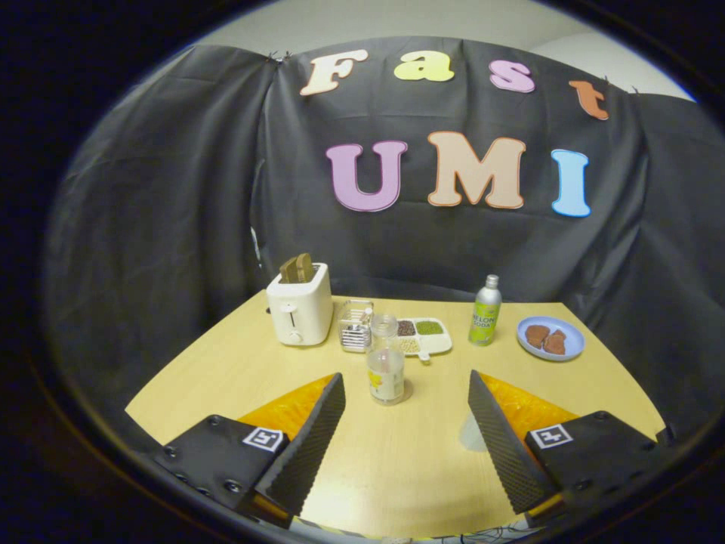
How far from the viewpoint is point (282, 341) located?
0.551 metres

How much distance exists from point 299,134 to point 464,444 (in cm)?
120.1

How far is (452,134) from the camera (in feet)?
2.329

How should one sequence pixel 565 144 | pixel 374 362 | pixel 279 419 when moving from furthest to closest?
pixel 565 144
pixel 374 362
pixel 279 419

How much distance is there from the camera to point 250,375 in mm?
454

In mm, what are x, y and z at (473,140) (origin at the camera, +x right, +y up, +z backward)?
(362, 544, -696)

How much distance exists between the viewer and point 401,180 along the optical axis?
82.0 centimetres

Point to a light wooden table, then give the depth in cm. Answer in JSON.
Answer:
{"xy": [406, 453], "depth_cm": 26.7}

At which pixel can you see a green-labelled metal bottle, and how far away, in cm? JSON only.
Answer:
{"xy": [485, 311], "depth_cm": 48.9}

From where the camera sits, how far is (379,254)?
36.60 inches

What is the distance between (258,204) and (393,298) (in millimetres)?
729

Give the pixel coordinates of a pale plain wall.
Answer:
[391, 23]

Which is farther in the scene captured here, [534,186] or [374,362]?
[534,186]

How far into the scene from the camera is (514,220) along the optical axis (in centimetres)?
73.9

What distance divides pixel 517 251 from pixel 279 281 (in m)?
0.785

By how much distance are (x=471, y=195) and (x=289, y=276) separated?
0.654 meters

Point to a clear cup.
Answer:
(473,432)

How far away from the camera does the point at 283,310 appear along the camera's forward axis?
505 millimetres

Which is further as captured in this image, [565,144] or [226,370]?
[565,144]

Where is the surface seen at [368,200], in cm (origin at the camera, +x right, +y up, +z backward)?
(1.2, 29.9, -87.7)

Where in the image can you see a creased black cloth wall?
[172, 227]

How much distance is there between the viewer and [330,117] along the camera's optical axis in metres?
0.815
